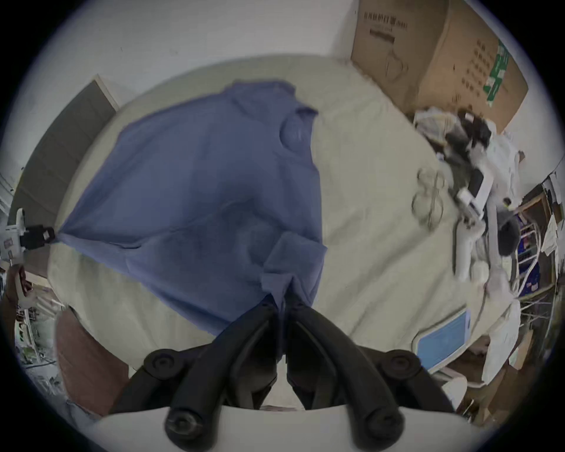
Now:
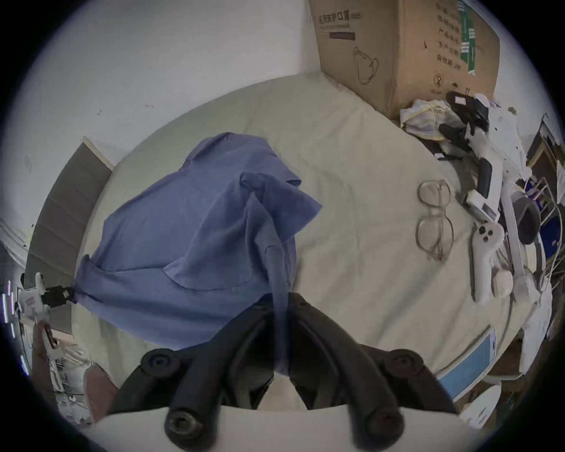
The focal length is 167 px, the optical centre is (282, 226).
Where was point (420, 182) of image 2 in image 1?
[420, 167]
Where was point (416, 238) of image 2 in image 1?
[412, 206]
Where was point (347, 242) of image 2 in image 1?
[356, 192]
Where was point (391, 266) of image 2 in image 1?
[389, 221]
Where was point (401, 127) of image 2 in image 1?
[413, 124]
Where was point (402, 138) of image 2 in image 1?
[412, 133]
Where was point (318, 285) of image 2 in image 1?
[328, 220]
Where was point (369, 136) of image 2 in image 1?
[384, 122]
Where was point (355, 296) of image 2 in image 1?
[358, 237]
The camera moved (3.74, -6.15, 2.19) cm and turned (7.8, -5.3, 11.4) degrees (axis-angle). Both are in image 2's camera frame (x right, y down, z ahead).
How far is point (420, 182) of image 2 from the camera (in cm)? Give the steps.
Same point in image 1: (420, 167)
Lens distortion: too large to triangulate
Depth by eye ≈ 21.3 cm
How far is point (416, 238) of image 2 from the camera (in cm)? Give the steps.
Same point in image 1: (412, 206)
Lens distortion: too large to triangulate
Depth by eye ≈ 18.0 cm
